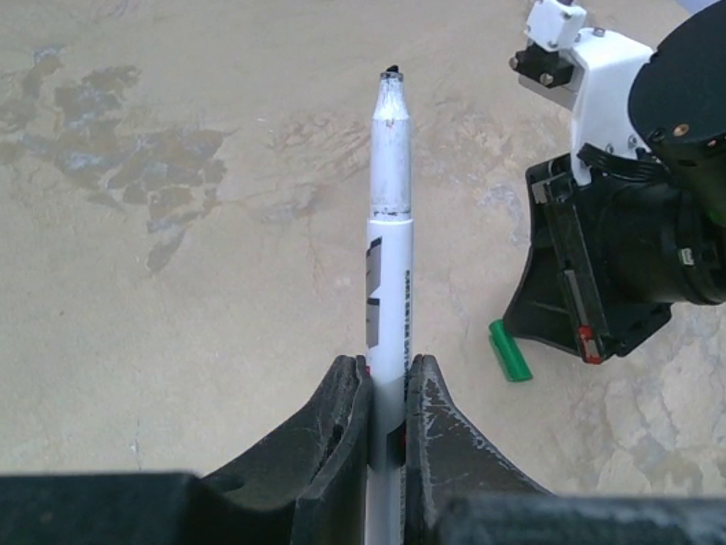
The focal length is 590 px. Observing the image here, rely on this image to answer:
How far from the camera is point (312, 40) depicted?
48.4 centimetres

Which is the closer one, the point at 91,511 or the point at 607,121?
the point at 91,511

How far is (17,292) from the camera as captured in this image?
1.169 feet

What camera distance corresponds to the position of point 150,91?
43.8 cm

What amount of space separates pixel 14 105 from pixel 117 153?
78 mm

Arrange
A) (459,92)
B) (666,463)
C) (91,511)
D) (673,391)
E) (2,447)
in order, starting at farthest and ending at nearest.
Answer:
(459,92), (673,391), (666,463), (2,447), (91,511)

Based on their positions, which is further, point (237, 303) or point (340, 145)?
point (340, 145)

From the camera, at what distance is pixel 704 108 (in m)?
0.16

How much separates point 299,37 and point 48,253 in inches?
9.87

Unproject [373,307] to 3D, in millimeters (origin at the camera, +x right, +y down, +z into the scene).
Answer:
(2, 7, 123)

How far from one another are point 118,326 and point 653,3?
0.58m

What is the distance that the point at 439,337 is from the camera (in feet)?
1.22

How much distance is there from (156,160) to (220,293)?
4.31 inches

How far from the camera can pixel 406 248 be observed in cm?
12.0

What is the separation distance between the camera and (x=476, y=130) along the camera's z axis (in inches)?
18.09

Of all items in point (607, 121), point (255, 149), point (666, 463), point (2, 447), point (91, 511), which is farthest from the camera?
point (255, 149)

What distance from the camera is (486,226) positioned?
1.369 feet

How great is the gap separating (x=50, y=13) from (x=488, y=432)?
1.434ft

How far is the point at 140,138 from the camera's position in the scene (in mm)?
418

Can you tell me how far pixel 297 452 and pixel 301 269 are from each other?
0.30m

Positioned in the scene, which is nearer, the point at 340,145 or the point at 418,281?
the point at 418,281

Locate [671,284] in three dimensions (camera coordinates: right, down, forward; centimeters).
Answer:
(13.0, 0.5, 23.7)

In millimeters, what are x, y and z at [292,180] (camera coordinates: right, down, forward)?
(-48, -63, 416)
